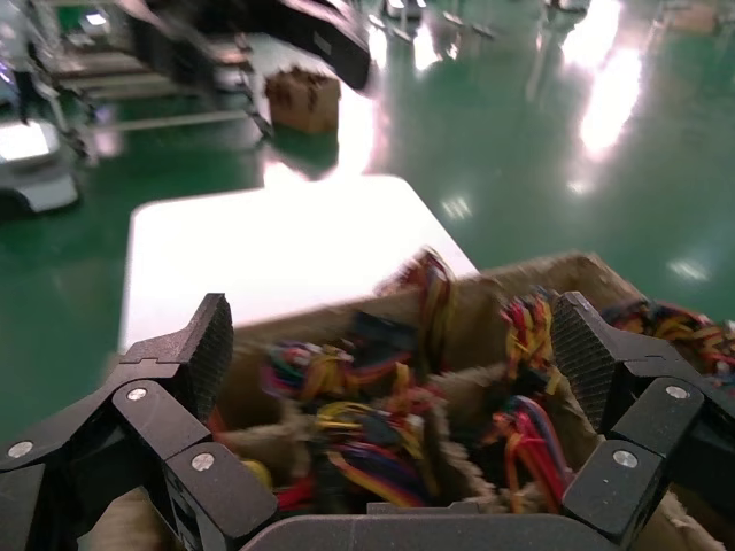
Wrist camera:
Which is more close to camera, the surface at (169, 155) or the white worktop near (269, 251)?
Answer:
white worktop near (269, 251)
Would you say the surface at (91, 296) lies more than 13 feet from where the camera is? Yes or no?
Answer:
No.
